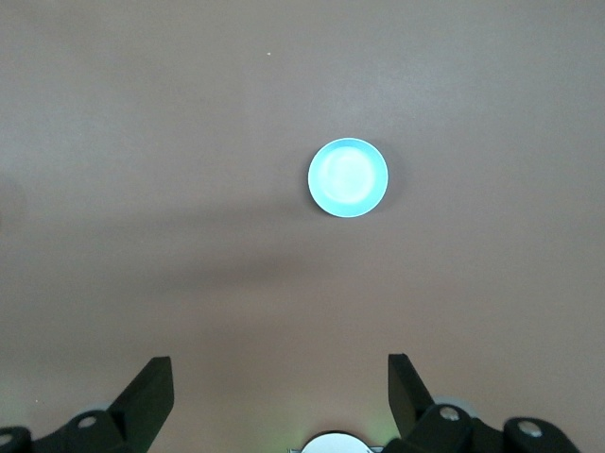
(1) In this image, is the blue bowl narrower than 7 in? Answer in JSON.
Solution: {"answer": true}
